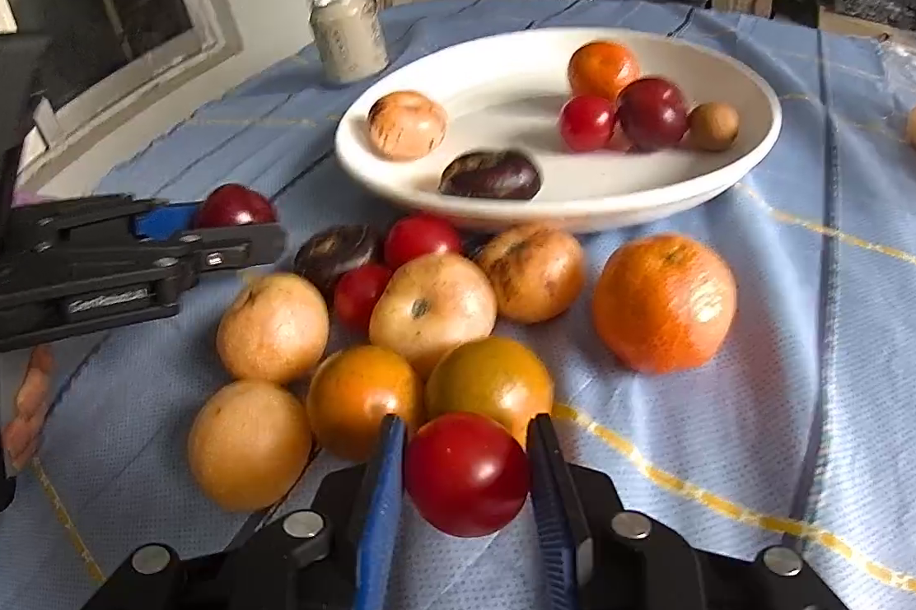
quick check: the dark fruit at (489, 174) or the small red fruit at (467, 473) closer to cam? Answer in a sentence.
The small red fruit is closer to the camera.

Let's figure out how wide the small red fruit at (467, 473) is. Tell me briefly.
3.0 centimeters, roughly.

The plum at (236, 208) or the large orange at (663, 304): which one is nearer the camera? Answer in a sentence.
The large orange is nearer.

